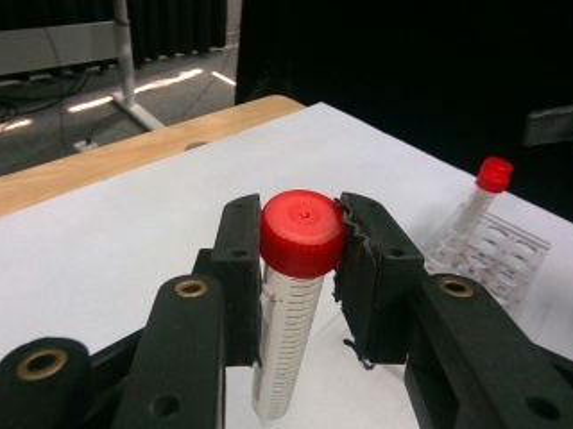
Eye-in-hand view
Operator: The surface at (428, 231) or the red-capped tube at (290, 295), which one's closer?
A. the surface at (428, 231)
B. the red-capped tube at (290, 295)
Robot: B
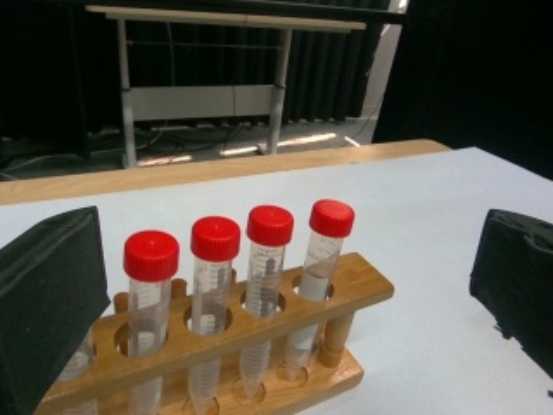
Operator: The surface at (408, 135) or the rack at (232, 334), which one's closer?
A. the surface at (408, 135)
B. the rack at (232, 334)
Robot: B
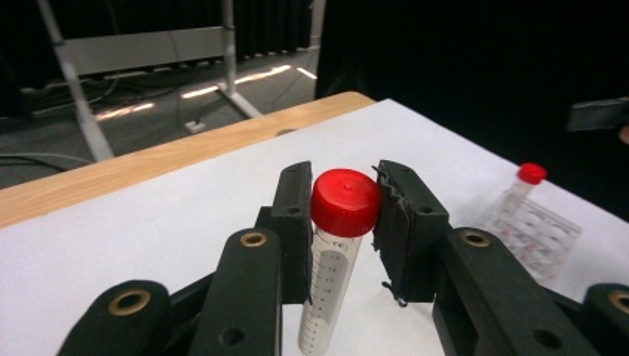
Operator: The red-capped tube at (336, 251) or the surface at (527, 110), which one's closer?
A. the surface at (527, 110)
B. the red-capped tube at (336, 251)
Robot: B
